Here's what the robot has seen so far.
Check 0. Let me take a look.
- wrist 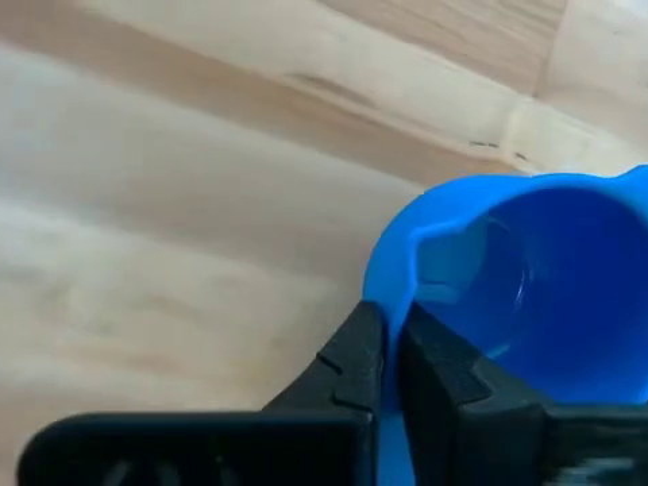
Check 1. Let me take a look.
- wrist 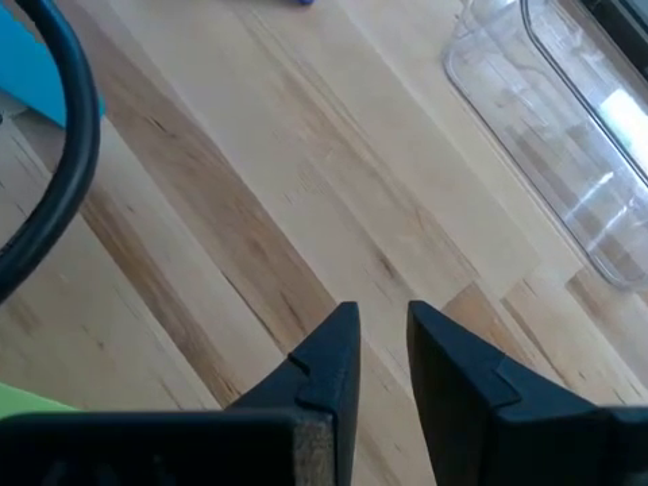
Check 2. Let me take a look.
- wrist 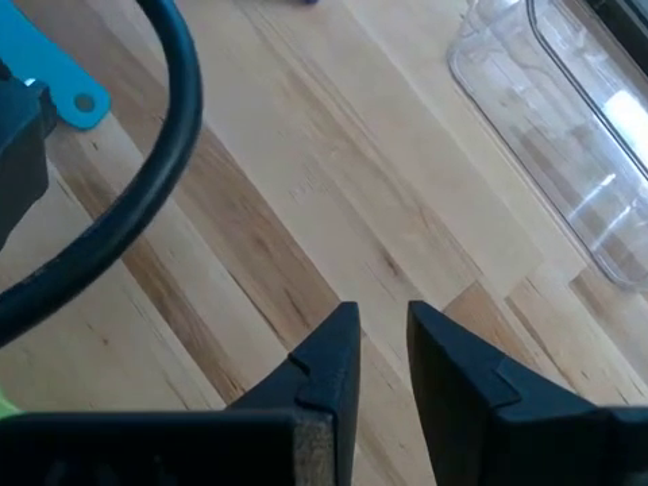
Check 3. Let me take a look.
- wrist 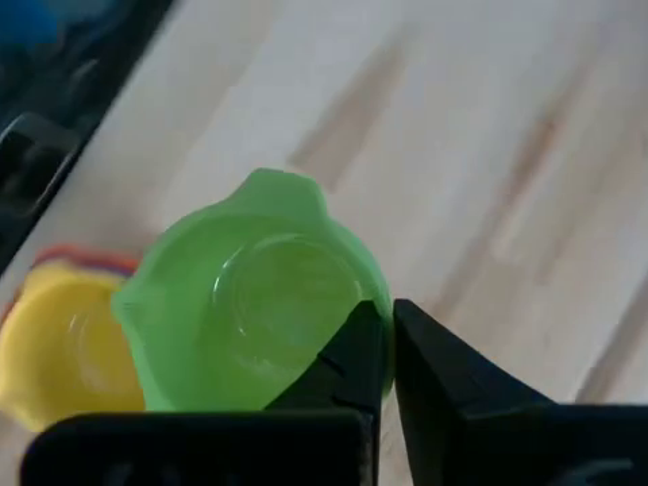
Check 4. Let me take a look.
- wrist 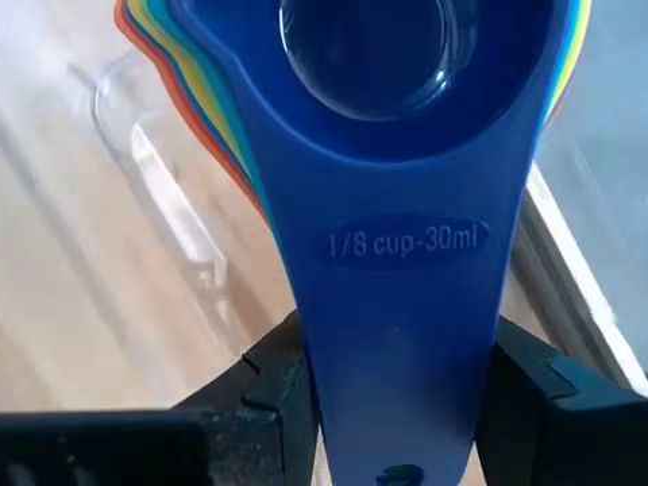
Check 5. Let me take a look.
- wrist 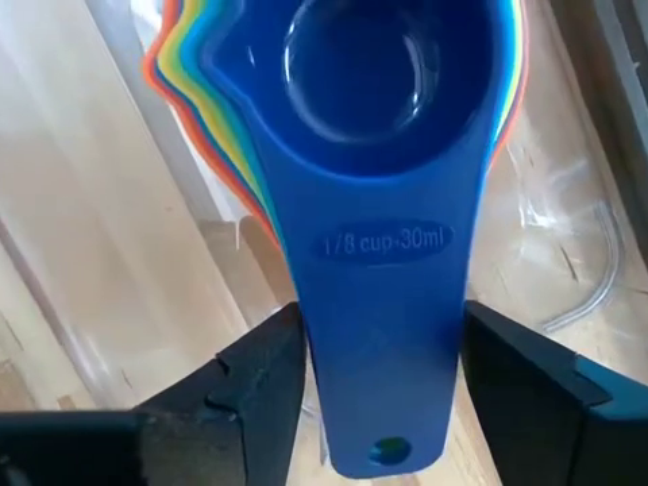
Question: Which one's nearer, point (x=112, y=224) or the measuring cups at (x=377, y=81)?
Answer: measuring cups at (x=377, y=81)

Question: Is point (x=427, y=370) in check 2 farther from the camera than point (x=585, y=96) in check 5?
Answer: No.

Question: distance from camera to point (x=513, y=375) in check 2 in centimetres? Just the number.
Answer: 6.7

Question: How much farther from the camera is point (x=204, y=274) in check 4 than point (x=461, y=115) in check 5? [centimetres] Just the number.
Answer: 14.3

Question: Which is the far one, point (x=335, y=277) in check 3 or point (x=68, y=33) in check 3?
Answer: point (x=68, y=33) in check 3

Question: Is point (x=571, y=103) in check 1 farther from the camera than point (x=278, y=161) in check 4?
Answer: Yes.

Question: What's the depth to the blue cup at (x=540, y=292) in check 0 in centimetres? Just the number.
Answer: 14.0

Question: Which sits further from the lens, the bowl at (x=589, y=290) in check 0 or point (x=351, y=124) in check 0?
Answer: point (x=351, y=124) in check 0

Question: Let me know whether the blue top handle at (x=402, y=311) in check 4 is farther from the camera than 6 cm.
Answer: Yes.

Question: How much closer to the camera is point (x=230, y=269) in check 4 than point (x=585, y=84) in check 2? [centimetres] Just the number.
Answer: 11.4

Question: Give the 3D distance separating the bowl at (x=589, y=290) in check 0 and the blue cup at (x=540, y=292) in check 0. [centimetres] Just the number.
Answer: 1.5

